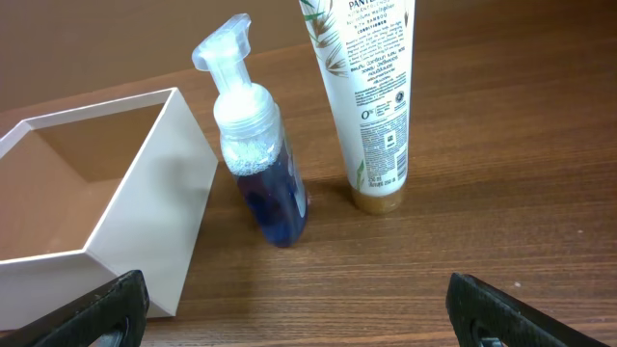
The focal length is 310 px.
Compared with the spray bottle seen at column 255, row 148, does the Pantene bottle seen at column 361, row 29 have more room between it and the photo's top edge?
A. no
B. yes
A. no
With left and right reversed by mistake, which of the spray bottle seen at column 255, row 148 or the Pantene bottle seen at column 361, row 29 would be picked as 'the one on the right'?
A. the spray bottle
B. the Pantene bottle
A. the spray bottle
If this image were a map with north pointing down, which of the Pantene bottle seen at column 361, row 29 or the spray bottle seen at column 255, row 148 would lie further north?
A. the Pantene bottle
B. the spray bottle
B. the spray bottle
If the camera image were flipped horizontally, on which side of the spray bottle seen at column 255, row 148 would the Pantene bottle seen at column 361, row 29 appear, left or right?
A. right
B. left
B. left
